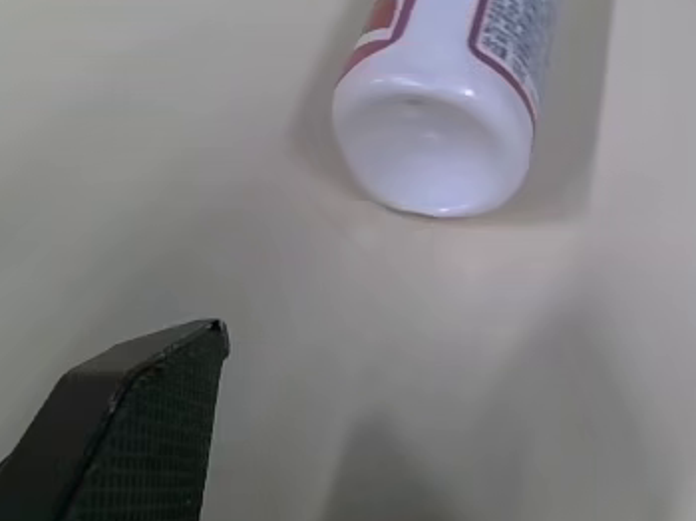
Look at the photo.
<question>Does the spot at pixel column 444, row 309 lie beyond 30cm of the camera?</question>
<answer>nope</answer>
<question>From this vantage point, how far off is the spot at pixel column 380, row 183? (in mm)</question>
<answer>167mm</answer>
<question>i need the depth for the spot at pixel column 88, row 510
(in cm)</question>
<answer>6.5cm</answer>
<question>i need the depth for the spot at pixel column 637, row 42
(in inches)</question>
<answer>8.3in</answer>
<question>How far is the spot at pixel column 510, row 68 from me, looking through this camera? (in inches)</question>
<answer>5.9in</answer>
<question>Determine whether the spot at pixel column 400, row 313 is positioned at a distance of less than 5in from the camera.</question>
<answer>nope</answer>
